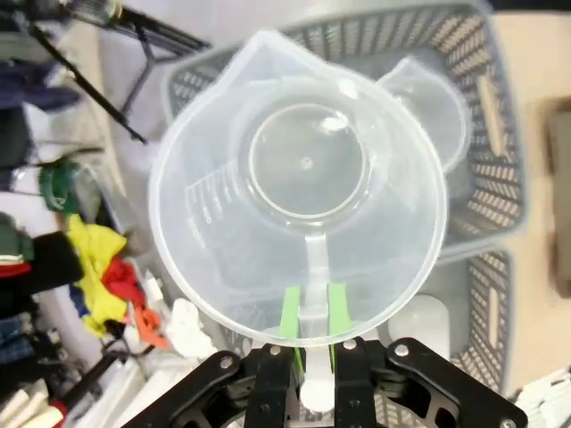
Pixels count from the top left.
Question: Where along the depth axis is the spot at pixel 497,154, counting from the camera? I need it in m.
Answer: ~0.274 meters

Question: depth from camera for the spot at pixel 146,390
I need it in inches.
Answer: ~57.3 inches

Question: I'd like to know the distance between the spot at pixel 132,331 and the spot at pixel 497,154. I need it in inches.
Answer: ~61.4 inches

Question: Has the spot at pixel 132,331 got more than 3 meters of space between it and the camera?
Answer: no

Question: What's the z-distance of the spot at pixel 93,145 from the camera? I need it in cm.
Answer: ~140.5 centimeters

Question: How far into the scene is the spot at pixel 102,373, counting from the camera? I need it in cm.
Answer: ~139.1 centimeters

